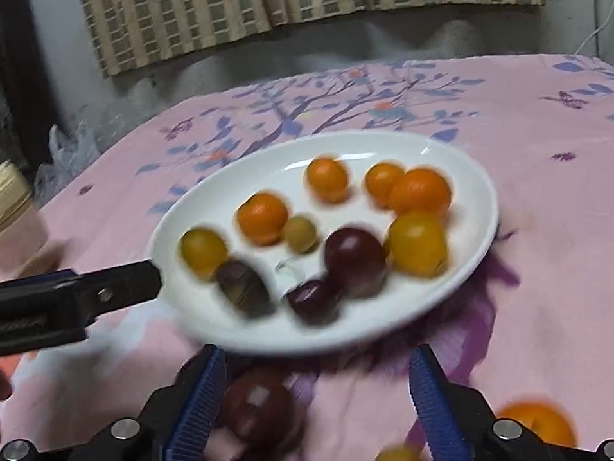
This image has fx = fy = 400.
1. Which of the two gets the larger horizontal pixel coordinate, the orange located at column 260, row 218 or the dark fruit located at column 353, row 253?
the dark fruit
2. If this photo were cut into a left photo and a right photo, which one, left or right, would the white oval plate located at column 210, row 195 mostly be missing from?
right
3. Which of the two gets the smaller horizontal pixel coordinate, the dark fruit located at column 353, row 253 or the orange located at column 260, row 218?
the orange
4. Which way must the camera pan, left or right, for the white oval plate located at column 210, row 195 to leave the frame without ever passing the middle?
right
